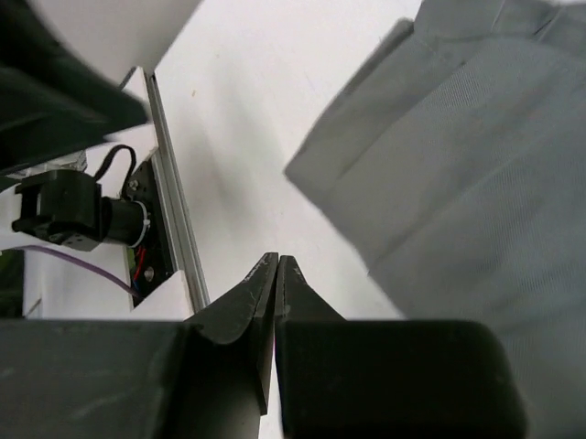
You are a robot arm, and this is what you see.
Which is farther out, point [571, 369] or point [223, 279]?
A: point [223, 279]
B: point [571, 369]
A
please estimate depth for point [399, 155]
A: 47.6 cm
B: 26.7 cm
B
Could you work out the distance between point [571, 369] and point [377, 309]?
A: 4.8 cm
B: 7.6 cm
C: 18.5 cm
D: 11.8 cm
D
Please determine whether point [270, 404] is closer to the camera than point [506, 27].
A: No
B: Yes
A
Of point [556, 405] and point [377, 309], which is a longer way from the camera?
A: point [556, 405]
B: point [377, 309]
B
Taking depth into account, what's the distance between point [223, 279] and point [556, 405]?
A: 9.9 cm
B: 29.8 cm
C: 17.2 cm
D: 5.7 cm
B
